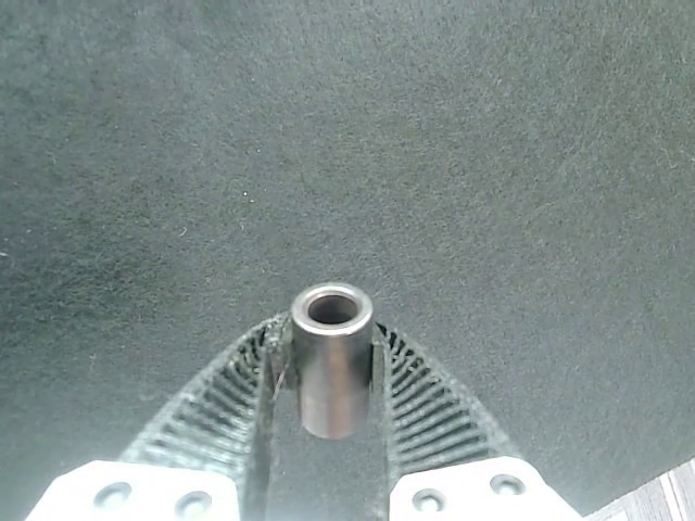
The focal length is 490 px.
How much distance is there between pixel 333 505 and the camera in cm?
21.1

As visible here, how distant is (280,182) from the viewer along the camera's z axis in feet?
0.73

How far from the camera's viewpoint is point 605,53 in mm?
285

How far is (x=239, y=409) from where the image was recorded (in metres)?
0.10

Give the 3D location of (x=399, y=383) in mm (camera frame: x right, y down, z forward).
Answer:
(12, 28, 105)

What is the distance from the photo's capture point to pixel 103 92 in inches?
8.07

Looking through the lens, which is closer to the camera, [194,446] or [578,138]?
[194,446]

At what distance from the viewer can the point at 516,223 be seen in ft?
0.83

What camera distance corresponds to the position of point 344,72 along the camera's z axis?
0.780 feet

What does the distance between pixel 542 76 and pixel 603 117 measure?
4.3 centimetres

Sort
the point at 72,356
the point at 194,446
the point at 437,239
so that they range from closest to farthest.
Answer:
the point at 194,446, the point at 72,356, the point at 437,239

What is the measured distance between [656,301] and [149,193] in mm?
267

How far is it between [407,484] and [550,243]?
21.1cm

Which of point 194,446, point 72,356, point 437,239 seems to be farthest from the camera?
point 437,239

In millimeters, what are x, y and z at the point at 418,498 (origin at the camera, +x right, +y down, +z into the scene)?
(11, 37, 74)

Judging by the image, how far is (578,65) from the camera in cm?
27.8

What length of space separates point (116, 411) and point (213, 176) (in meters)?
0.10

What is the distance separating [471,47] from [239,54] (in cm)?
12.1

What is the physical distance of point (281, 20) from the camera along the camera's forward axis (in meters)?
0.23

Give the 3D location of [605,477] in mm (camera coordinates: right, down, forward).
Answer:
(132, 113, 249)

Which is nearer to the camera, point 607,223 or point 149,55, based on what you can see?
point 149,55

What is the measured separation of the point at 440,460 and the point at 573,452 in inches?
7.87
